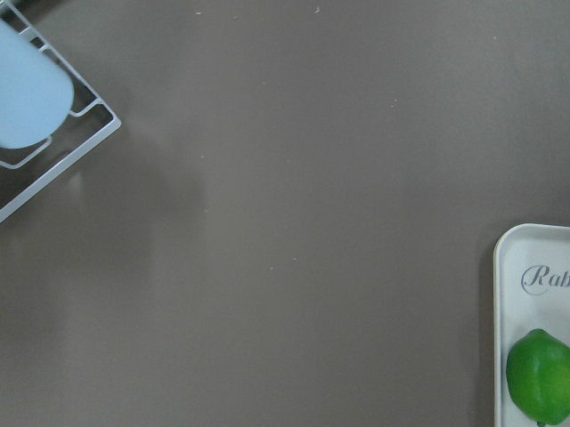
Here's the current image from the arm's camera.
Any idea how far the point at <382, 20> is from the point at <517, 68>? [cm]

Approximately 14.4 cm.

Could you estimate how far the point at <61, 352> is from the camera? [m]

Somewhere near 0.348 m.

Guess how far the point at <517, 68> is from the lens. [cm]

41.4 cm or so.

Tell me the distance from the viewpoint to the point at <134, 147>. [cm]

The camera is 38.5 cm from the point at <134, 147>.

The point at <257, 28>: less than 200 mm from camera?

nope

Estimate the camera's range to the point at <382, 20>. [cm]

Roughly 42.0 cm.

